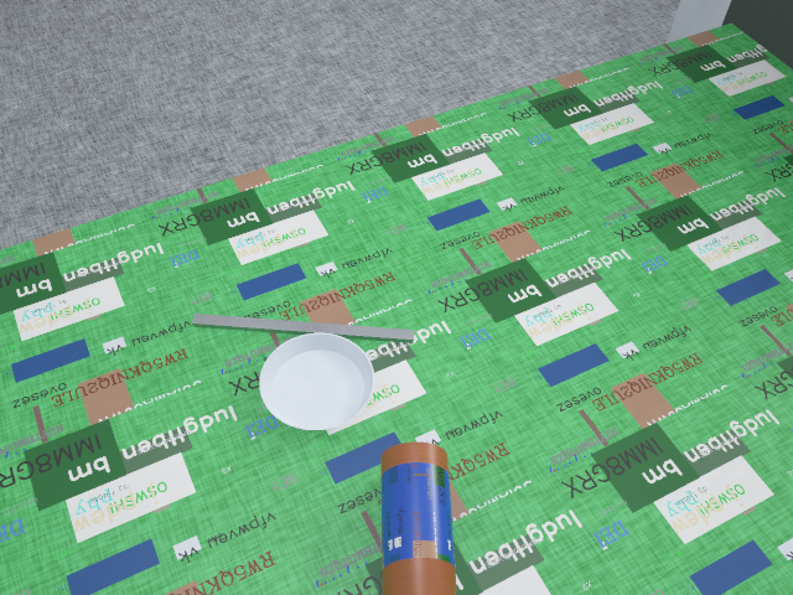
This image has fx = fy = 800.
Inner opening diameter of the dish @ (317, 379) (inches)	3.2
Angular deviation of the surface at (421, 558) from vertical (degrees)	88
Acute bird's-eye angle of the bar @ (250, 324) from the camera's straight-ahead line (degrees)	88
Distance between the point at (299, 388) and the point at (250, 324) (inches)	2.8
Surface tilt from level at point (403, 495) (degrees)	24
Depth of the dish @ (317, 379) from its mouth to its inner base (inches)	0.5
